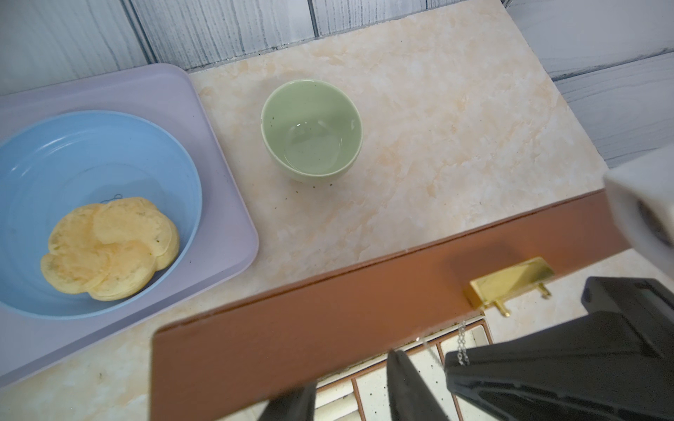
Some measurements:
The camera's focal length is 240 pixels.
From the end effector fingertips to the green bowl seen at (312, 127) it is 262 mm.
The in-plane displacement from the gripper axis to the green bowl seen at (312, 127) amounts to 39 mm left and 51 mm up.
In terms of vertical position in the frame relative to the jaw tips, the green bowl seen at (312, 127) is further up.
